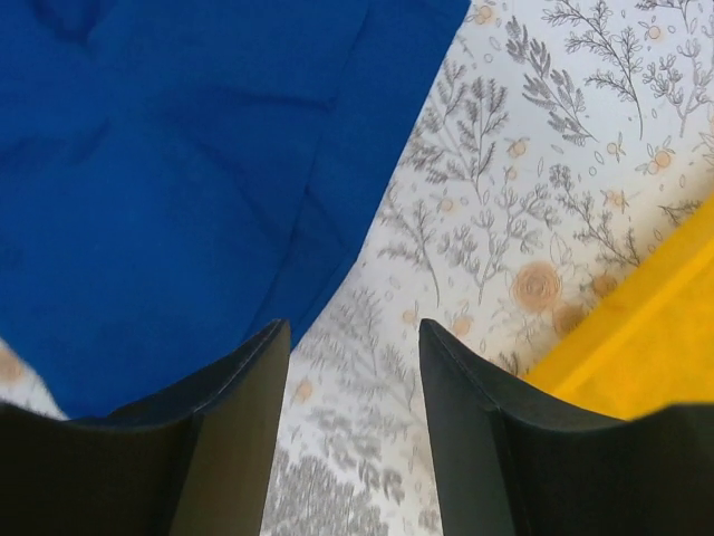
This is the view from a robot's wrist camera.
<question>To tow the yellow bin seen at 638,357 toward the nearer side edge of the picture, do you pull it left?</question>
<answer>no</answer>
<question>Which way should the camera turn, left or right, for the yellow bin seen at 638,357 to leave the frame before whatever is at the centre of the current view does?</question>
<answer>left</answer>
